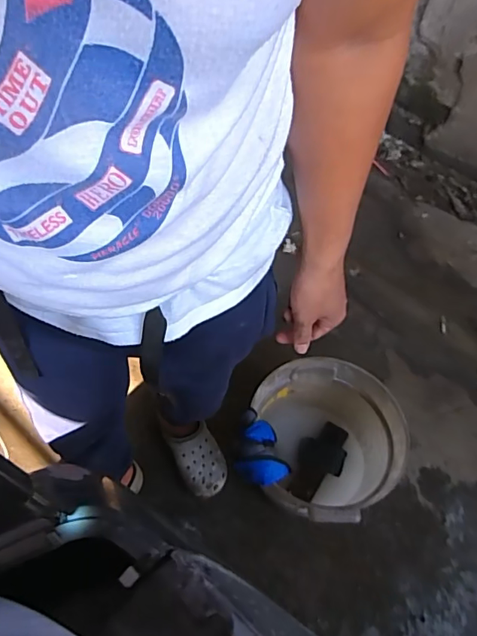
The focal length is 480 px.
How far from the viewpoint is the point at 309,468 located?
1.183 metres

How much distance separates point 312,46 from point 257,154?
8.6cm

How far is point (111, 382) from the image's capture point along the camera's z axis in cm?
71.0

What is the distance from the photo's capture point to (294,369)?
3.588 feet

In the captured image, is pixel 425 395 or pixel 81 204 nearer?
pixel 81 204

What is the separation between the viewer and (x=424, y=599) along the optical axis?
1124 mm

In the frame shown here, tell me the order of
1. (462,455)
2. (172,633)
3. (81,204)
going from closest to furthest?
(81,204), (172,633), (462,455)

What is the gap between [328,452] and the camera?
1.210 m

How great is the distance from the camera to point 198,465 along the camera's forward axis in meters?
1.188

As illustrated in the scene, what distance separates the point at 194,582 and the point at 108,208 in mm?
298

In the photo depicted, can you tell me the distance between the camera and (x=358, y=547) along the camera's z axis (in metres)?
1.183

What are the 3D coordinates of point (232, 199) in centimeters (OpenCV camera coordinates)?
(-0.7, -9.0, 37.2)

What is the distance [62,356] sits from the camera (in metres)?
0.583

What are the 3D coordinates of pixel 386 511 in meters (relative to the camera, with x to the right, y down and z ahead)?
(0.346, 0.473, 1.223)

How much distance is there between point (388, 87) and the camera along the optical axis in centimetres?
40.3

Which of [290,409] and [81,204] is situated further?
[290,409]

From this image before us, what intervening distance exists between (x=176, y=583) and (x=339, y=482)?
858mm

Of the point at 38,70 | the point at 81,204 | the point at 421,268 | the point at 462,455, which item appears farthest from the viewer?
the point at 421,268

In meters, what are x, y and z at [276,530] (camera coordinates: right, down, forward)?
(0.084, 0.529, 1.204)

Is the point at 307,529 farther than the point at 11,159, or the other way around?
the point at 307,529

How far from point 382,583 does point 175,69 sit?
3.983 feet

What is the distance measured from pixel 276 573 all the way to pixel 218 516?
0.182 metres

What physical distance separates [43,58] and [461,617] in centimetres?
130.1
